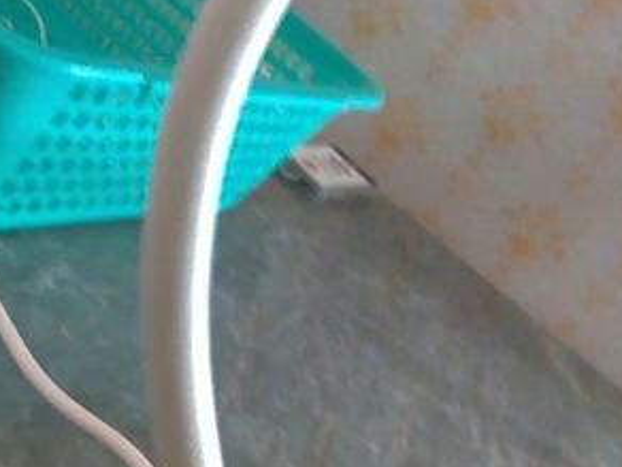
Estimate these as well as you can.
closest to cam between the surface at 448,190 and the surface at 54,378?

the surface at 54,378

what depth is the surface at 222,389 at

14.0in

the depth at the surface at 92,156?

13.4in

Tell me if the surface at 160,7 is nearer to the camera than 30in. True or false?

true

need distance the surface at 67,77 to the surface at 222,389

5.9in

What's the depth to the surface at 67,77?

10.6in

